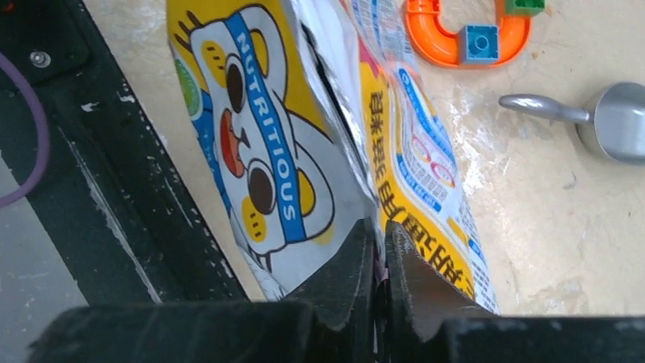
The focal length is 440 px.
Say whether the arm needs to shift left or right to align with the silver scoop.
Right.
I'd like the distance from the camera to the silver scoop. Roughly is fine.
44 cm.
